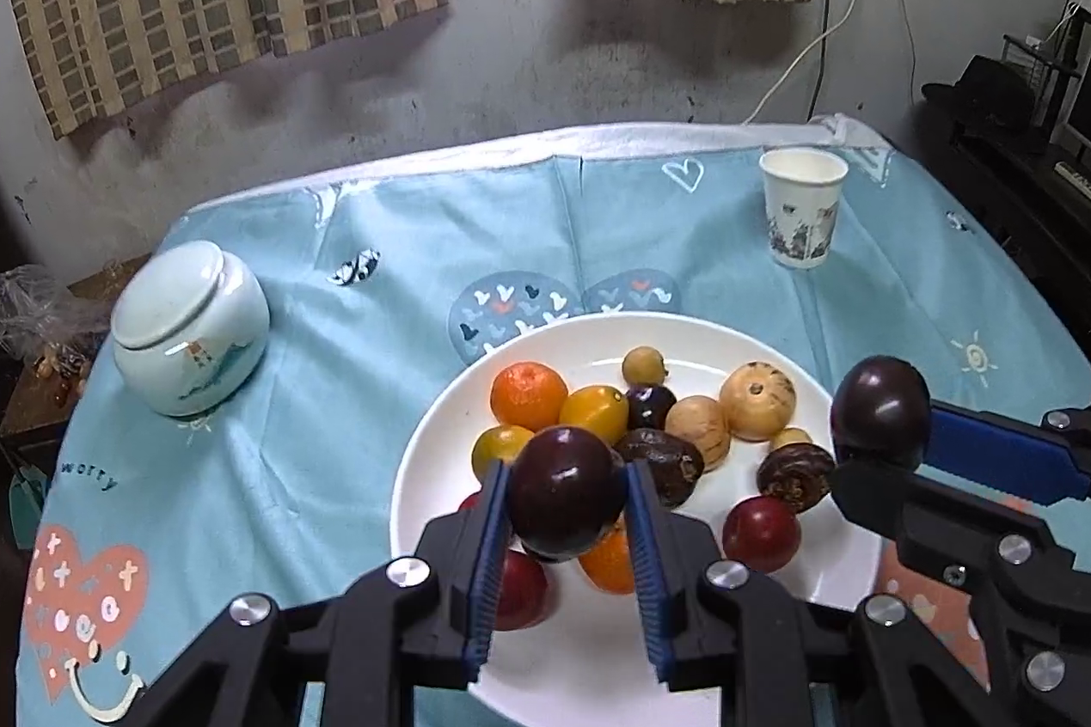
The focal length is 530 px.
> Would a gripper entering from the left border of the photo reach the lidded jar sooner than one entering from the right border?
Yes
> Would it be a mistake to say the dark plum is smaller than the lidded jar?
No
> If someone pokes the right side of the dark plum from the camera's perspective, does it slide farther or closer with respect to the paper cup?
Farther
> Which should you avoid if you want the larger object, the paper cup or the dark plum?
The dark plum
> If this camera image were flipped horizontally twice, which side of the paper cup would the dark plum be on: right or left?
Left
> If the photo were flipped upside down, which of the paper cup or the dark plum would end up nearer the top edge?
The dark plum
